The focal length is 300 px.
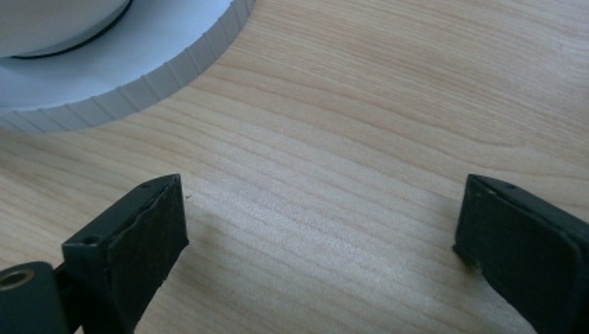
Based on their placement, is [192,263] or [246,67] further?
[246,67]

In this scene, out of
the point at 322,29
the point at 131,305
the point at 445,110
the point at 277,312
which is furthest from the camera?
the point at 322,29

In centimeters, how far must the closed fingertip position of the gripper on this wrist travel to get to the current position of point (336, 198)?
1.1

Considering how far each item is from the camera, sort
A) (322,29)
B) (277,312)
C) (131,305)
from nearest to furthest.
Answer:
1. (131,305)
2. (277,312)
3. (322,29)

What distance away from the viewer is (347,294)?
0.092 meters

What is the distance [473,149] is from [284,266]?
0.258ft

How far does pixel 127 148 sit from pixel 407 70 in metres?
0.118

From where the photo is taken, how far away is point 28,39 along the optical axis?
10.0 cm

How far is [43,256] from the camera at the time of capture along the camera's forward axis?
0.104 m

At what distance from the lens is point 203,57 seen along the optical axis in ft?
0.421

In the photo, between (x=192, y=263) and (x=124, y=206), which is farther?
(x=192, y=263)

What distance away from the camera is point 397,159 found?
109 millimetres

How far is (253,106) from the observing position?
4.85 inches

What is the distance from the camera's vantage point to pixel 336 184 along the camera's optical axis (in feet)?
0.351

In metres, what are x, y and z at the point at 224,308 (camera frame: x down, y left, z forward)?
(0.044, 0.021, 0.093)

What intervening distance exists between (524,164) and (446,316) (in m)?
0.060

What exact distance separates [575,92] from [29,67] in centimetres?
21.7

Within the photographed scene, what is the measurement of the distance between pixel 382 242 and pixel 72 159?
4.79 inches

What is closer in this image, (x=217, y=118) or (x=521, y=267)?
(x=521, y=267)

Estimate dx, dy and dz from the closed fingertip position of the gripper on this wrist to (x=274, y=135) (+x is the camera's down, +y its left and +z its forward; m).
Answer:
(-0.018, 0.016, 0.005)

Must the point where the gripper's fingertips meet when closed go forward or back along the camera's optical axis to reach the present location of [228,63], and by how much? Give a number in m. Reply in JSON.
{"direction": "forward", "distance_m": 0.021}

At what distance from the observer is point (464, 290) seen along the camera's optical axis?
3.55 inches

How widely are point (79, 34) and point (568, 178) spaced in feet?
0.609

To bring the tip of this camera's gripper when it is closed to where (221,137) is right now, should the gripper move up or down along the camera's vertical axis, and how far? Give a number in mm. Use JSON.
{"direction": "up", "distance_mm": 18}

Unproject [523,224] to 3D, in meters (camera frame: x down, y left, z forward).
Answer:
(0.012, -0.049, 0.064)

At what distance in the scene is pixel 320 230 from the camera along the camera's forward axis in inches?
3.96

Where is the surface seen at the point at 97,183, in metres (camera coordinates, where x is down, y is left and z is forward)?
(0.006, 0.074, 0.114)
